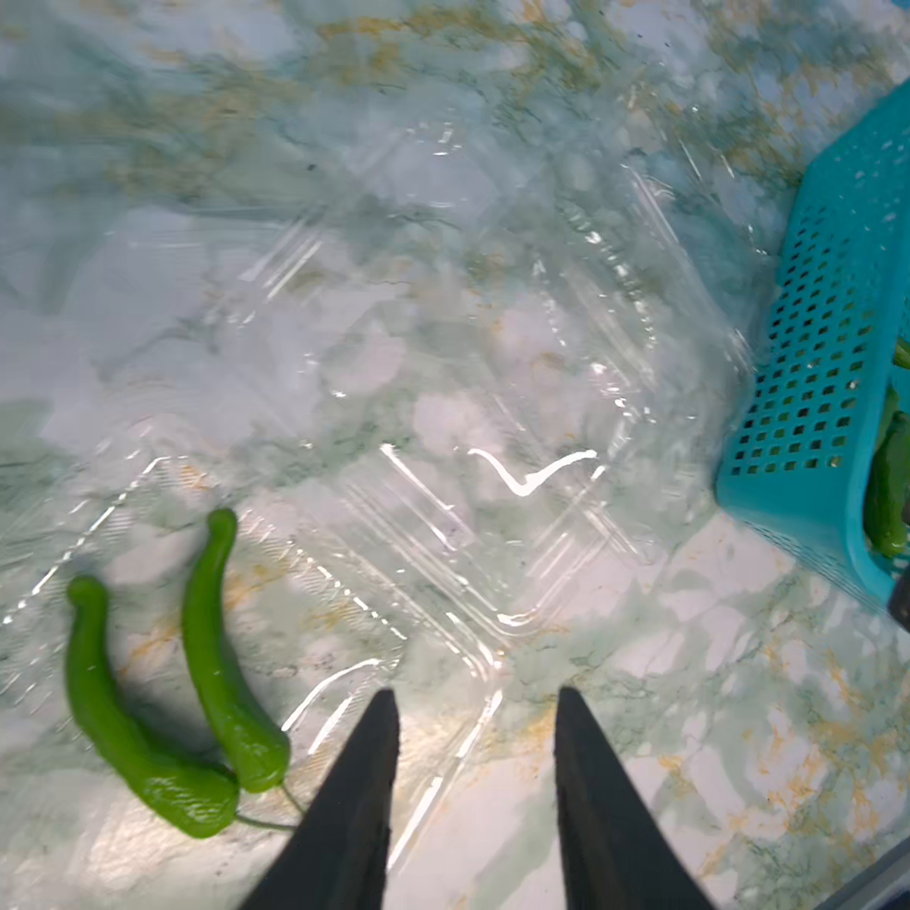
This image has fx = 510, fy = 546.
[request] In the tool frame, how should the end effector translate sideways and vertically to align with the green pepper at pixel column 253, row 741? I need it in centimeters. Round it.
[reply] left by 8 cm, down by 11 cm
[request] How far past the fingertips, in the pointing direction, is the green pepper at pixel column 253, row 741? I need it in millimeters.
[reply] 64 mm
